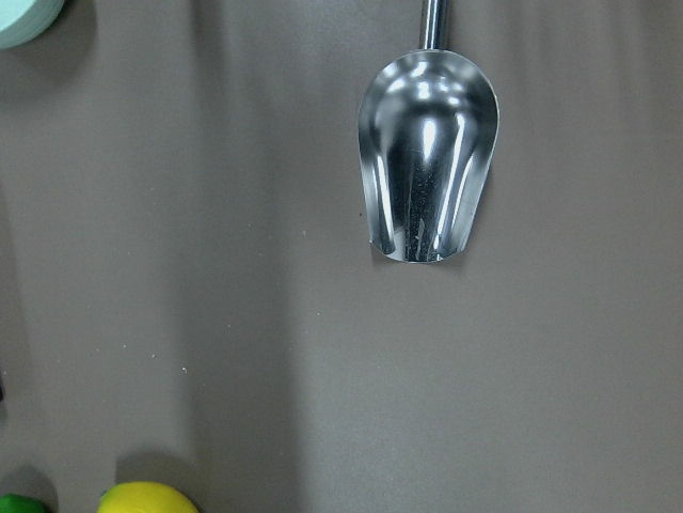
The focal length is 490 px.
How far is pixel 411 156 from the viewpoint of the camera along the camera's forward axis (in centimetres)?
34.5

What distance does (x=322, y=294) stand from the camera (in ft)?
1.24

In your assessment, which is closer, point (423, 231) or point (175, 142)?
point (423, 231)

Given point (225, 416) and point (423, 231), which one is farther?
point (225, 416)

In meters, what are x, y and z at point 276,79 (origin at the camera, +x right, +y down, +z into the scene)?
(-0.051, -0.135, 0.382)

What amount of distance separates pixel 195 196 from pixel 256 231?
0.06 metres

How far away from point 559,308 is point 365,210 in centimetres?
16.3

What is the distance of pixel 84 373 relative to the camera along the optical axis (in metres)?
0.39

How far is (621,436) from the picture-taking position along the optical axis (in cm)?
36.6

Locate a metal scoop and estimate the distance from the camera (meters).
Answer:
(429, 182), 0.346 meters

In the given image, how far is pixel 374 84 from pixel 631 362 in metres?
0.28

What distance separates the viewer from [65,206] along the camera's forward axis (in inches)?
15.38

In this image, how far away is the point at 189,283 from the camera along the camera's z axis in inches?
15.15

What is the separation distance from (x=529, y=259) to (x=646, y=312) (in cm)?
9.4

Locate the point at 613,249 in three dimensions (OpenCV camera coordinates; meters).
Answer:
(0.200, -0.004, 0.366)

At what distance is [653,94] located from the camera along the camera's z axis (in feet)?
1.20

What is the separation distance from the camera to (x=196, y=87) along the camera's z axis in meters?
0.39
